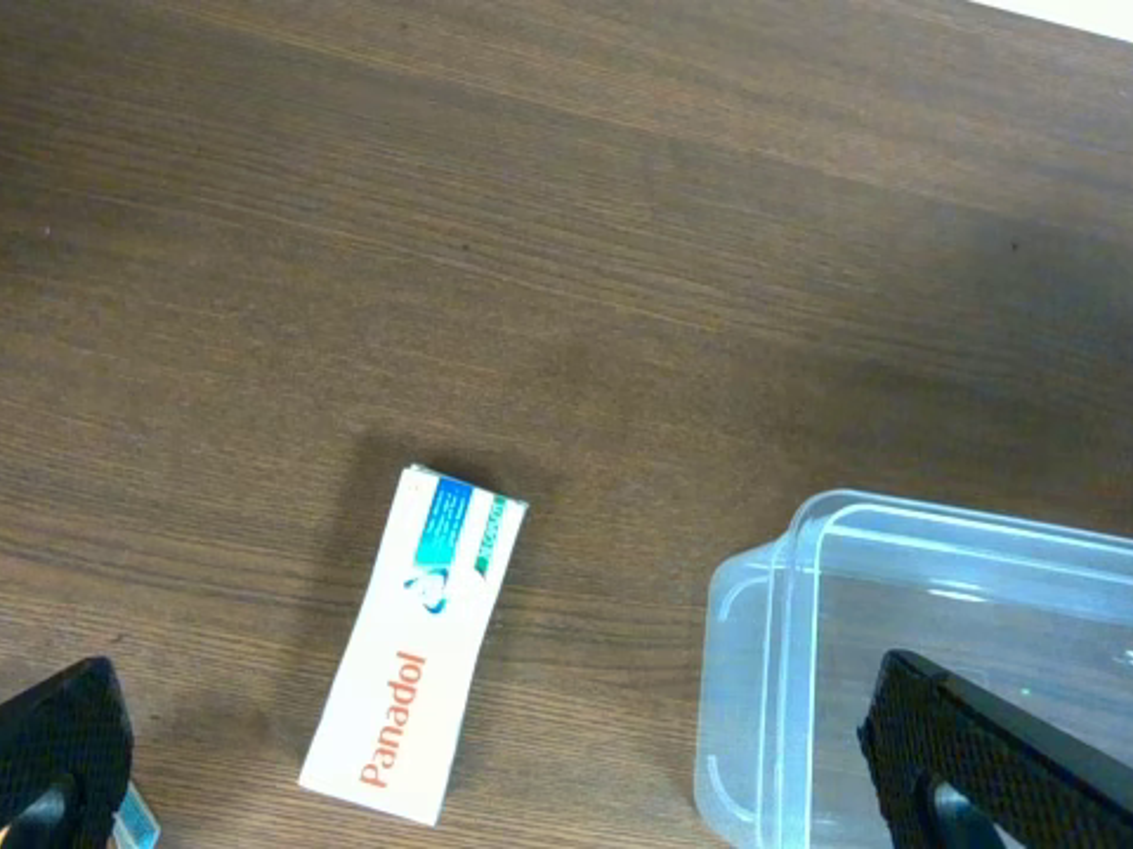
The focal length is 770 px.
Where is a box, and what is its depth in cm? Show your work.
Pixel: (378, 758)
Edge pixels: (355, 625), (475, 661)
Size in the image = √((475 - 355)² + (661 - 625)²) = 125 px
Real size ≈ 4.6 cm
Distance = focal length × real size / size in the image = 770 × 4.6 / 125 = 28.3 cm
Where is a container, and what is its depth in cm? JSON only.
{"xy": [1098, 626], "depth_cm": 35.4}
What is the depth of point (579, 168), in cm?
38.8
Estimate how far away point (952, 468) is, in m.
0.369
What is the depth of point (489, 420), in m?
0.343
